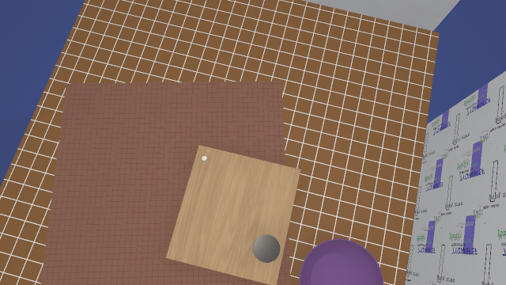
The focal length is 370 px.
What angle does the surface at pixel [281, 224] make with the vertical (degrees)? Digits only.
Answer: 90
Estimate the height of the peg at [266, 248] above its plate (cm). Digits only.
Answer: 6.1
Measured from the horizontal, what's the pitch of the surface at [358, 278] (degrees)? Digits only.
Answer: 1
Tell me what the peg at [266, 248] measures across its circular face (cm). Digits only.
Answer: 4.2
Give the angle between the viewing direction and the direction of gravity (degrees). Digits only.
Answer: 16
